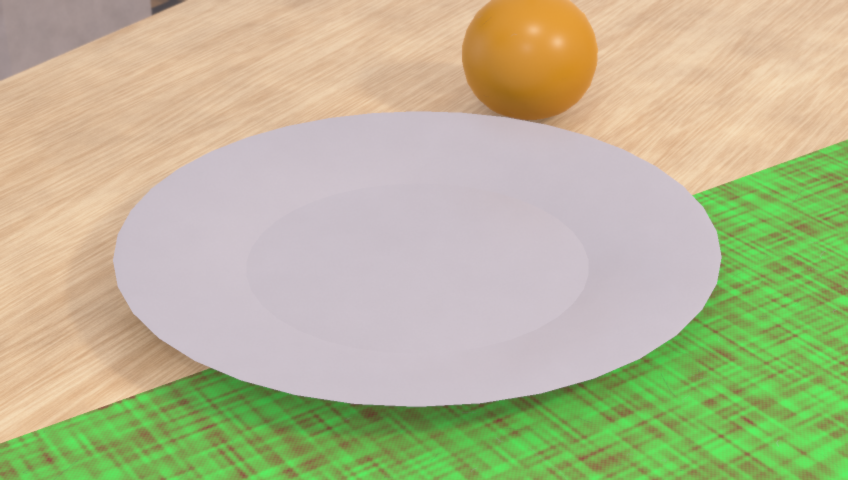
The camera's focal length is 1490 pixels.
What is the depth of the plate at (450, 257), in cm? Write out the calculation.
True size ≈ 24.2 cm
Opposite edges: (115, 271), (719, 246)
Size in the image = √((719 - 115)² + (271 - 246)²) = 605 px
Depth = focal length × true size / size in the image = 1490 × 24.2 / 605 = 59.6 cm
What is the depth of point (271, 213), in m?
0.657
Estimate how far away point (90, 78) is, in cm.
80.8
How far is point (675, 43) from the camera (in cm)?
85.0
